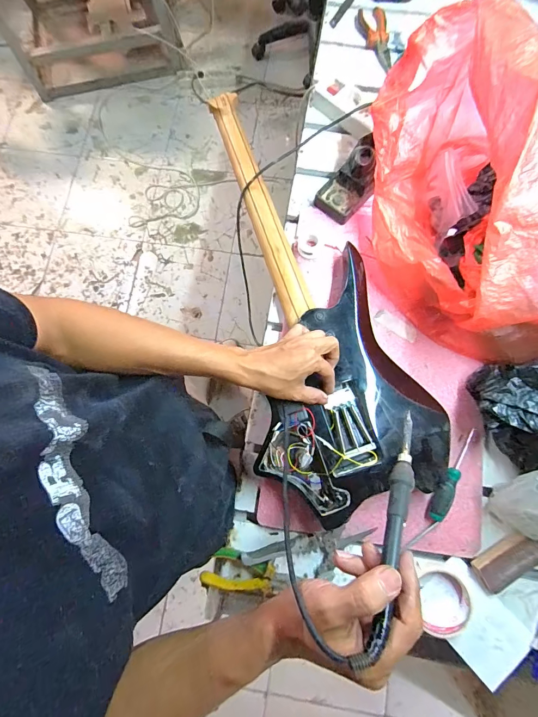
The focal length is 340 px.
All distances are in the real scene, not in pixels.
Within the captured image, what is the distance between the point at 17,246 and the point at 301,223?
1.455 meters

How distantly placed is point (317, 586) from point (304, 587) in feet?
0.036

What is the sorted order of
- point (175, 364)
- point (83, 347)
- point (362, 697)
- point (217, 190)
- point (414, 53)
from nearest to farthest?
1. point (83, 347)
2. point (175, 364)
3. point (414, 53)
4. point (362, 697)
5. point (217, 190)

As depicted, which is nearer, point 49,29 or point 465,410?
point 465,410

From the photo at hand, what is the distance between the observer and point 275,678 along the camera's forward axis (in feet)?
3.936

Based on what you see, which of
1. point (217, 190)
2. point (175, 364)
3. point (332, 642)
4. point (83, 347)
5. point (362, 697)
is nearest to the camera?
point (332, 642)

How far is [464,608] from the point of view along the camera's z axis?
0.479 metres

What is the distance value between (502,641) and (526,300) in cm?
46.6

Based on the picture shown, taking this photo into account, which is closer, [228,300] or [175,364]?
[175,364]

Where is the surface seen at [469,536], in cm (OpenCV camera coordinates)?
(29.5, 26.3, 50.3)

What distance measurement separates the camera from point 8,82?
159.4 cm

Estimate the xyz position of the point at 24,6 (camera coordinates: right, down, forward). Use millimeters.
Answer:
(-1093, -1576, 1528)

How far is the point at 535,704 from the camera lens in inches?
35.58

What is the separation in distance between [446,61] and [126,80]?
171.8cm

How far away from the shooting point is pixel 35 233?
4.903 ft

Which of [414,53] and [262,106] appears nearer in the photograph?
[414,53]

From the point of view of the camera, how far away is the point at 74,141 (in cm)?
156.1

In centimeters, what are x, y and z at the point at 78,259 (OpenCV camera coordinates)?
(-81.8, -42.4, 146.4)

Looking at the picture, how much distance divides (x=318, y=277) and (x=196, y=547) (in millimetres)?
445

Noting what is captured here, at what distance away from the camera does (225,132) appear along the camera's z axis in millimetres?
649

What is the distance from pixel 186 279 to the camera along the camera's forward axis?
1.460 m

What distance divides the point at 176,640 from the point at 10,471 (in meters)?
0.265

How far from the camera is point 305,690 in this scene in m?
1.141
